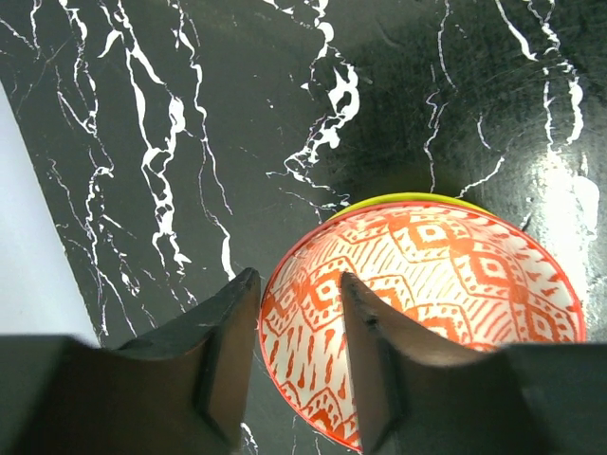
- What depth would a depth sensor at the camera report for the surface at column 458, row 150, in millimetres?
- Close to 182 millimetres.
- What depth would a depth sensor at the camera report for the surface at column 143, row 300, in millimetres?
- Close to 276 millimetres.
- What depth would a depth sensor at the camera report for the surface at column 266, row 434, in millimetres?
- Close to 270 millimetres.
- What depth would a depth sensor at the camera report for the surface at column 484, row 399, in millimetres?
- Close to 45 millimetres.
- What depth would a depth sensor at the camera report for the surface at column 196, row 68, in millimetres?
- Close to 216 millimetres.
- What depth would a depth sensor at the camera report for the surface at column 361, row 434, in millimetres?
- Close to 103 millimetres.
